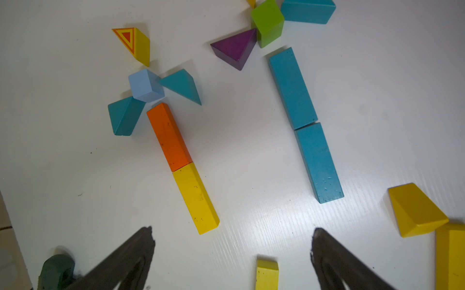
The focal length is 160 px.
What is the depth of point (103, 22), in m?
0.253
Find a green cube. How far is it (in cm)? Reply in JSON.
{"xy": [267, 15], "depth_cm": 18.5}
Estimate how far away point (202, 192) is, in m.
0.223
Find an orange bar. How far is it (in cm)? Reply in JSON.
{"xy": [160, 116], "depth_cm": 22.8}
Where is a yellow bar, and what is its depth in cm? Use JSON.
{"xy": [188, 179], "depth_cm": 22.5}
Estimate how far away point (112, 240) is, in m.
0.266
